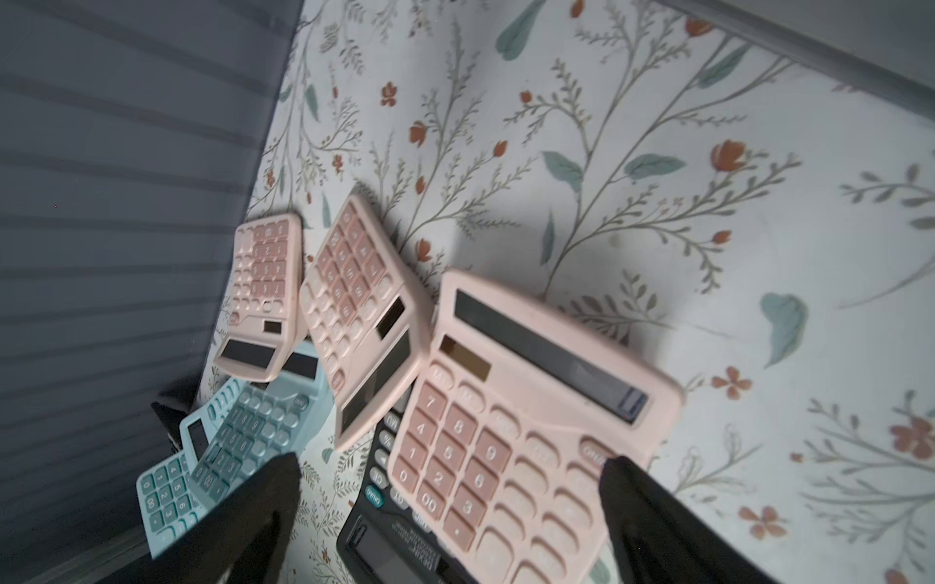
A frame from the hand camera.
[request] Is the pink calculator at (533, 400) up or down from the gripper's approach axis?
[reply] down
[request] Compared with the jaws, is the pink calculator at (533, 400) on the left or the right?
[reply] right
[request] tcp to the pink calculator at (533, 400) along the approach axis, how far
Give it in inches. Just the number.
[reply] 2.3
